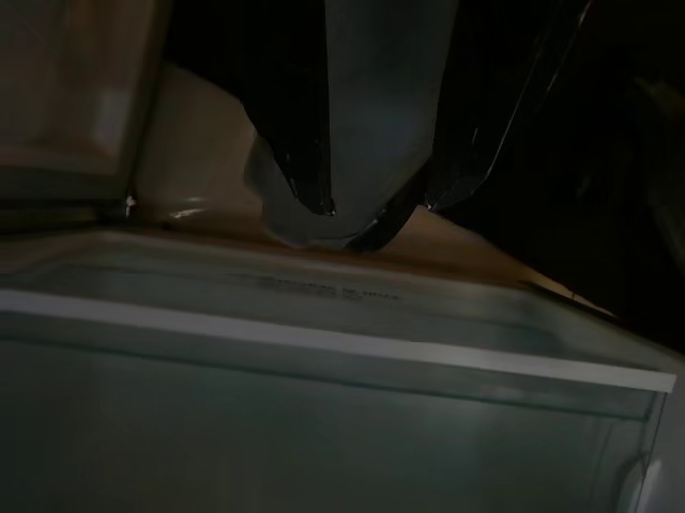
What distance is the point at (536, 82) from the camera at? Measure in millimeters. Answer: ~64mm.
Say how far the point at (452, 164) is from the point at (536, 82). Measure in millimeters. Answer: ~18mm.
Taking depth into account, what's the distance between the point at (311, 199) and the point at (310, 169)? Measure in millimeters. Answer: ~8mm.
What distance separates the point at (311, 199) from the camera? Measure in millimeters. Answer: ~86mm.
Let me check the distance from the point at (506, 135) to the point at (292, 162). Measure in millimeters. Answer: ~38mm.
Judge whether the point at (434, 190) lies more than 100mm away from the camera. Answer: No.
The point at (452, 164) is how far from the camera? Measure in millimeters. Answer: ~76mm.
